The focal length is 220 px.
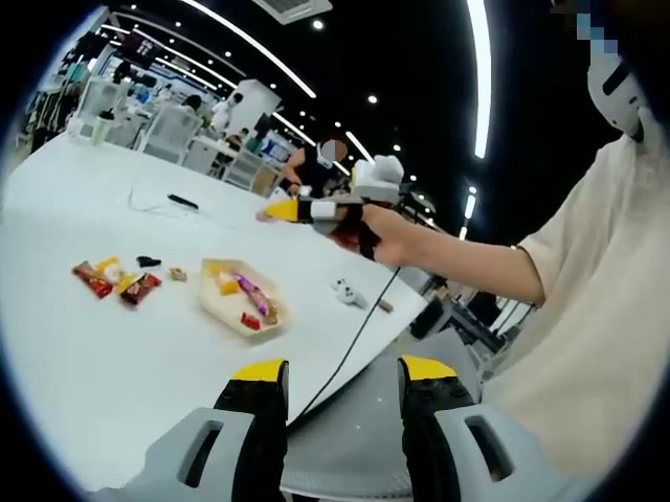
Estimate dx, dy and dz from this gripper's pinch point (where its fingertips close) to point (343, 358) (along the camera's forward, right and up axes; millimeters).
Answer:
(340, 13, -179)

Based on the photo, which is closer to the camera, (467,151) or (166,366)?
(166,366)

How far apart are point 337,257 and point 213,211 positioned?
70.6 centimetres

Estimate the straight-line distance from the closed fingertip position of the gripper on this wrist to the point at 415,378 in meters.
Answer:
0.055

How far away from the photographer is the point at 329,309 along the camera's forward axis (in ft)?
2.097

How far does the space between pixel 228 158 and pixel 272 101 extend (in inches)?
109.98

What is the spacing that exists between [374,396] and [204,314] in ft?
1.207

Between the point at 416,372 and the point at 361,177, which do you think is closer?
the point at 416,372

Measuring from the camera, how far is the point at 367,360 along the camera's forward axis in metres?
0.512

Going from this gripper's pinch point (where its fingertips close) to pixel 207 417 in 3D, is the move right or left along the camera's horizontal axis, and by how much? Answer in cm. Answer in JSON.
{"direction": "left", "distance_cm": 4.1}

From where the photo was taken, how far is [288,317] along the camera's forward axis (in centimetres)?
47.7

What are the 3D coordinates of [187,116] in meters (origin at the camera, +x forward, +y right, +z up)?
(1.374, -1.381, 1.274)

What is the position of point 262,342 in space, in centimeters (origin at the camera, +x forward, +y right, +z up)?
(35.9, -13.7, -15.4)

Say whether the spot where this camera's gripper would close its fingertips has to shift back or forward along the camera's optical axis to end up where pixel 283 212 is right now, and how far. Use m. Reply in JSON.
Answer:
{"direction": "forward", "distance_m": 0.172}

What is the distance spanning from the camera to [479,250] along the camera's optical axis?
0.269 meters

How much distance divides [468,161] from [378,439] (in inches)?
157.75

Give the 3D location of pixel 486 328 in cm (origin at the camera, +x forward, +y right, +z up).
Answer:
(285.2, 234.9, -116.4)

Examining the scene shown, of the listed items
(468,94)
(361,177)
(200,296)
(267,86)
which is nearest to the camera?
(361,177)

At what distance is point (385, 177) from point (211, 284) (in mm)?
374

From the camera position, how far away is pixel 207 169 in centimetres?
242.8

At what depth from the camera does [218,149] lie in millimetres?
2378

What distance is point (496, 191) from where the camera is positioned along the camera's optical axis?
3.119m

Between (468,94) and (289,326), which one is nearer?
(289,326)

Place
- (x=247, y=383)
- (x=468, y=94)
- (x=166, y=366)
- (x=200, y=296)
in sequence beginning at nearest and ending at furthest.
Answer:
(x=247, y=383), (x=166, y=366), (x=200, y=296), (x=468, y=94)

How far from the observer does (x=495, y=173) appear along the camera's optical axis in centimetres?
273.5

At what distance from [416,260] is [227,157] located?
10.936 feet

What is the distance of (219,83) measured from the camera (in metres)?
3.979
